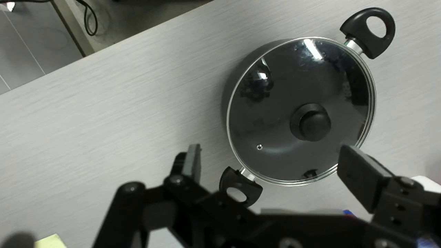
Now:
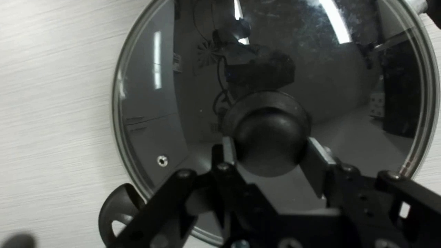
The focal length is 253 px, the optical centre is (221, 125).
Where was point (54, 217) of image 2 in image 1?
hidden
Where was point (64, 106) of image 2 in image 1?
[152, 135]
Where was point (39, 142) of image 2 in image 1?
[136, 162]
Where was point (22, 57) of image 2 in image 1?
[121, 108]
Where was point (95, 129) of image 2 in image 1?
[176, 145]
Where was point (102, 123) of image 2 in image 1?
[180, 140]
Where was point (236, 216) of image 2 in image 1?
on the gripper
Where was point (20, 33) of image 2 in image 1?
[119, 93]
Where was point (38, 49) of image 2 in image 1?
[132, 101]
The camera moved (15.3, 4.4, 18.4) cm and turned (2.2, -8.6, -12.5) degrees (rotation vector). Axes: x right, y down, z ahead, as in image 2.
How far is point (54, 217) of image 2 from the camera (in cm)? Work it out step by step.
Match in image 1: hidden, so can't triangulate
Depth by eye ≈ 41.2 cm
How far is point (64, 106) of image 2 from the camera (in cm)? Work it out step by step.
Match in image 1: (152, 135)
Lens distortion: small
Corrected for the turn = (152, 135) rotated by (-2.2, 8.6, 12.5) degrees = (190, 134)
Parallax in x = 190 − 64 = 126 px
Pixels from centre = 190 − 221 = -31 px
Depth = (focal length × move right − pixels from centre × move ahead) / parallax = (253 × 15.3 − (-31) × 18.4) / 126 = (3870.9 − (-570.4)) / 126 = 4441.3 / 126 = 35.2 cm
